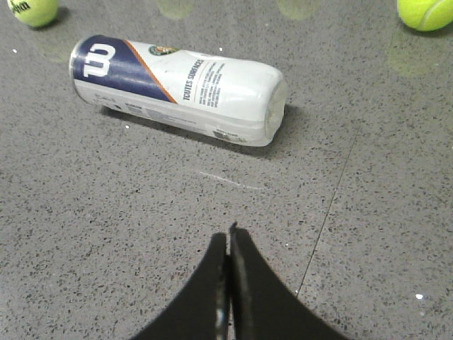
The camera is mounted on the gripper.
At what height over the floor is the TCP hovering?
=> 14.4 cm
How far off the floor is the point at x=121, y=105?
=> 3.5 cm
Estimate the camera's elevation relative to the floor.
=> 25.4 cm
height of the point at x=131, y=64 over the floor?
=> 7.1 cm
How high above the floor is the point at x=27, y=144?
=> 0.0 cm
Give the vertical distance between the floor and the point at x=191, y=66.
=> 7.4 cm
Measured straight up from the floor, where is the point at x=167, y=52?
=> 7.4 cm
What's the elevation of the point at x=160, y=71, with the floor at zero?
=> 7.0 cm
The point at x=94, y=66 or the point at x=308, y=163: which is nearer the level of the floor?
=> the point at x=308, y=163
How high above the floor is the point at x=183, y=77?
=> 7.0 cm
